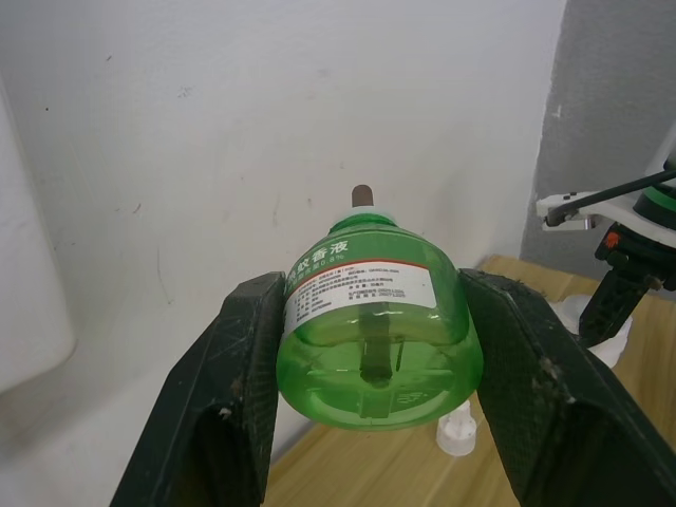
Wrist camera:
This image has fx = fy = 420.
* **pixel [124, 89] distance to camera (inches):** 7
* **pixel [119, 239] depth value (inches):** 8
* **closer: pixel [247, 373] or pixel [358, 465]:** pixel [247, 373]
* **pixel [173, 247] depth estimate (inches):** 9
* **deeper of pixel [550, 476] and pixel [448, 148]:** pixel [448, 148]
